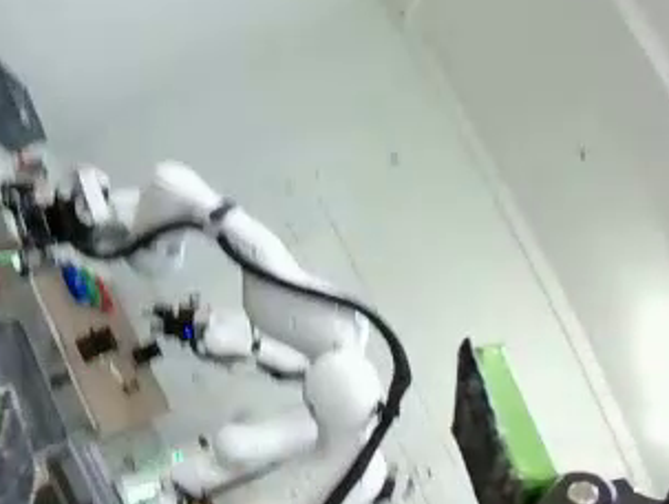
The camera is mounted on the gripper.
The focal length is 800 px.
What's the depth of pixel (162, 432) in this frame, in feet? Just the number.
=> 11.4
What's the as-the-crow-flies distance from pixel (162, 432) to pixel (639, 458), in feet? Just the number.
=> 7.6
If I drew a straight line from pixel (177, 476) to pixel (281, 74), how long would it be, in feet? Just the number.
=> 7.2
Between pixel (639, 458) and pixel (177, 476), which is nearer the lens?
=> pixel (177, 476)
